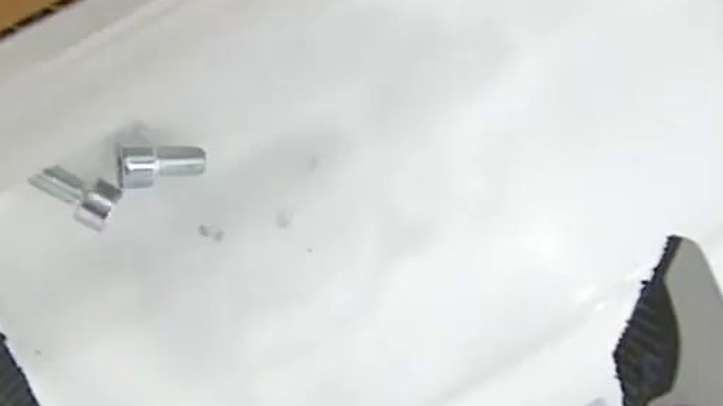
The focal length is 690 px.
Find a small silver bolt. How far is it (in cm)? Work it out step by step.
Location: (140, 166)
Opposite edges: (117, 166), (206, 166)
Size in the image = 206 - 117 = 89 px
Actual size: about 2.3 cm
Depth = focal length * actual size / size in the image = 690 * 2.3 / 89 = 17.8 cm
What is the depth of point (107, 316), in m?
0.197
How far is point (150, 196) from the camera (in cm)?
18.5
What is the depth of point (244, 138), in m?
0.186
